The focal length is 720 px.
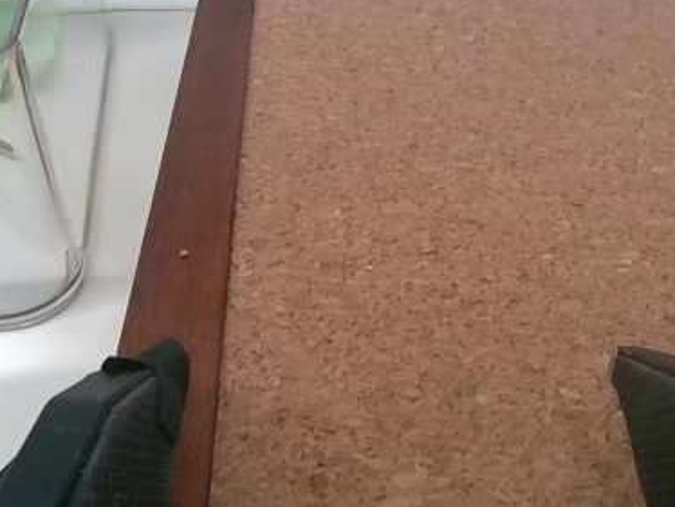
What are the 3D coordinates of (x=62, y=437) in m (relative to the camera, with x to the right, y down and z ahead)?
(-0.029, 0.019, 0.073)

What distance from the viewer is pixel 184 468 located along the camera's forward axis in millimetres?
103

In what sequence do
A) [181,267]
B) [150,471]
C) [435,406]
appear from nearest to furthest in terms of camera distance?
[150,471] → [435,406] → [181,267]

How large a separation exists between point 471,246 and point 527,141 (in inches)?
1.76

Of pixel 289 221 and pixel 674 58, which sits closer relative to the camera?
pixel 289 221

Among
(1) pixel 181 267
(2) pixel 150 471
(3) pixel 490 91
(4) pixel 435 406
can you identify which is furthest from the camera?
(3) pixel 490 91

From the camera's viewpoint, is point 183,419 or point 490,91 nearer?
point 183,419

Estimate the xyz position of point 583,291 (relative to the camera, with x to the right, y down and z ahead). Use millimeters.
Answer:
(47, 7, 134)

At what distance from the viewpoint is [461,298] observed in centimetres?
13.2

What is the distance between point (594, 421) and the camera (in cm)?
11.1

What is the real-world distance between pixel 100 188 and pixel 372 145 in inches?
4.55

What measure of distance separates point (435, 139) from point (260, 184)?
1.77 inches

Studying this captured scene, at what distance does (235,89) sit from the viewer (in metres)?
0.190

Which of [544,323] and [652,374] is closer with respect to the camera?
[652,374]

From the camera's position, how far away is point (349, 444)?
0.107m

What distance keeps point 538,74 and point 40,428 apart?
0.553 ft

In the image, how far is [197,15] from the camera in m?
0.222

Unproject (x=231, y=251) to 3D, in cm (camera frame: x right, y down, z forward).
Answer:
(-2.1, 0.0, 14.2)

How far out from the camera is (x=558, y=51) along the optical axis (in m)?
0.213

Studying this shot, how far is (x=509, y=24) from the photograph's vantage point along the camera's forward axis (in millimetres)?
227

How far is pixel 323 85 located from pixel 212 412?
0.360ft

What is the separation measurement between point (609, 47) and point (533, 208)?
0.293 ft

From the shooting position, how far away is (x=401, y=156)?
0.552 feet
